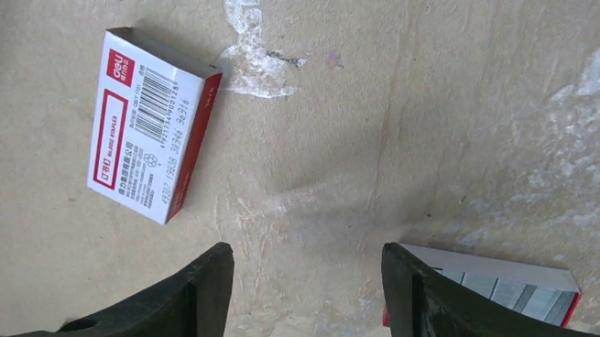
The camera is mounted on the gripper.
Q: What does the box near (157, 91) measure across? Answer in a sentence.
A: I'd say 40 mm.
